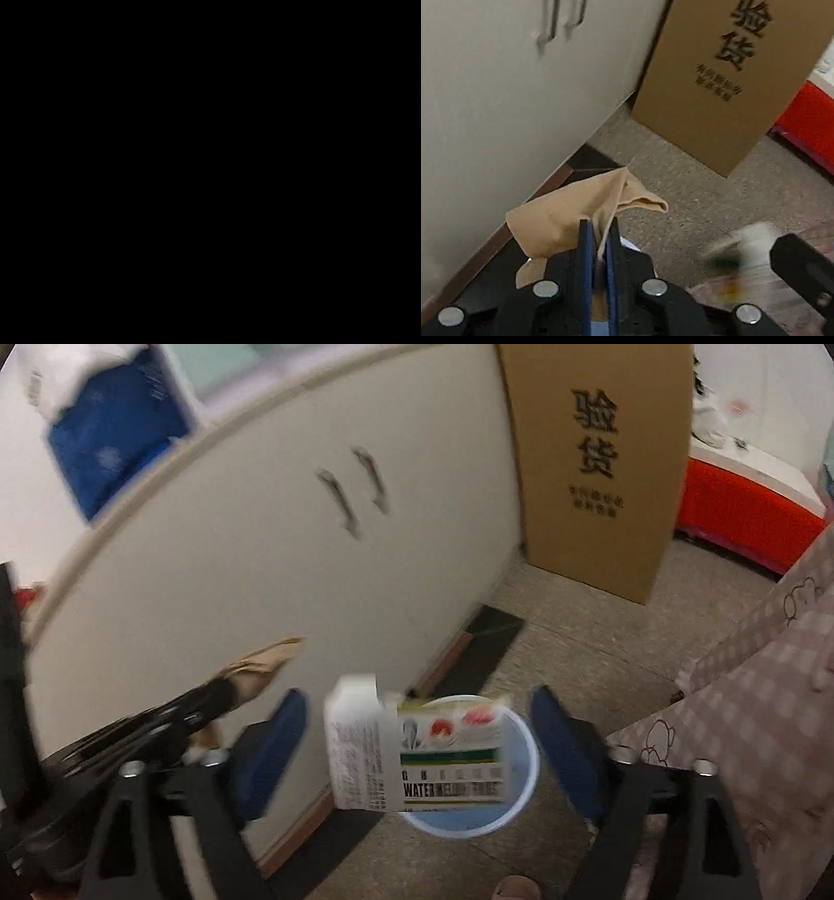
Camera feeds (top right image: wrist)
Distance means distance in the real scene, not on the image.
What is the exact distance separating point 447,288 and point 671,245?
61.6 centimetres

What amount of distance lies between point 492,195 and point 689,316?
558 millimetres

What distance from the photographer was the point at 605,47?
61.6 cm

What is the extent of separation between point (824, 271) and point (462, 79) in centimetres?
36.1

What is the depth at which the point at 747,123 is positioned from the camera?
904mm

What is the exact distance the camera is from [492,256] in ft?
2.317

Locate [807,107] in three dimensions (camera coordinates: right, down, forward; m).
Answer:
(0.755, -0.235, 1.090)

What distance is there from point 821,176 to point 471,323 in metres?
1.561

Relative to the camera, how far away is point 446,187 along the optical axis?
39.0 centimetres

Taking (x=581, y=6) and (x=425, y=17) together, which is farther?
(x=581, y=6)

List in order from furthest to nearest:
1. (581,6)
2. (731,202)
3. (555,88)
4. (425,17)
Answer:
1. (731,202)
2. (555,88)
3. (581,6)
4. (425,17)

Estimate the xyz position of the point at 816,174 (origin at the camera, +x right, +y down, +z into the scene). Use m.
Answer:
(0.913, 0.043, 1.260)

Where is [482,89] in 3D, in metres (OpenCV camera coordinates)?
(-0.183, -0.099, 0.345)

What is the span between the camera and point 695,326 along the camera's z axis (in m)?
0.061

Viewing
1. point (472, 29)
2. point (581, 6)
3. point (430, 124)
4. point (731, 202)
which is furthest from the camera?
point (731, 202)

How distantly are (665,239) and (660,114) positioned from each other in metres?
0.434

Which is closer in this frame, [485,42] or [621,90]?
[485,42]

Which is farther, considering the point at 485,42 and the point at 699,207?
the point at 699,207

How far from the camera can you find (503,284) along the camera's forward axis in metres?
0.679

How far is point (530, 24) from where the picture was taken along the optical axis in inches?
13.85

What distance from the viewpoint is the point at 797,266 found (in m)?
0.100

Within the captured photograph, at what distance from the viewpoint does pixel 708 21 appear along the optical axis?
2.450 feet

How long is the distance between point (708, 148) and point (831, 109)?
591 mm
